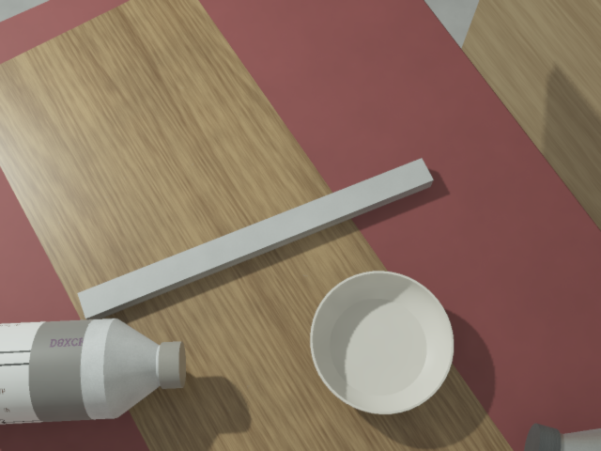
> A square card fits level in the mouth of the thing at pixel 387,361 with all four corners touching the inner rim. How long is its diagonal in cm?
9.3 centimetres
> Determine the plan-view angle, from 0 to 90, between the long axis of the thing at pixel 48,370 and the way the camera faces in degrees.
87°
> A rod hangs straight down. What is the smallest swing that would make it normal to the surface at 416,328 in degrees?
1°
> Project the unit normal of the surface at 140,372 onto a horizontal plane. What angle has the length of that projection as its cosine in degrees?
51°
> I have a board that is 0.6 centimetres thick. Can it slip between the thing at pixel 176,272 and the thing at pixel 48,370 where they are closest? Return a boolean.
True
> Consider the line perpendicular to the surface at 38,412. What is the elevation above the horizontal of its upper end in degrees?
29°
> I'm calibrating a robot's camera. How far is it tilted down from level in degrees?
70°
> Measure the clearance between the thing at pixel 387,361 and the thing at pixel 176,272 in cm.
4.9 centimetres
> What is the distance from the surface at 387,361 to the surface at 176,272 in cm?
16.2 centimetres
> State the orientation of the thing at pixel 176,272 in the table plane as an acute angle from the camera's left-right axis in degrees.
23°
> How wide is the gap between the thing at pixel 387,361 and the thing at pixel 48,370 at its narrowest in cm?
8.4 centimetres
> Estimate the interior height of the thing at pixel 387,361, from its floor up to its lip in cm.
2.2 centimetres
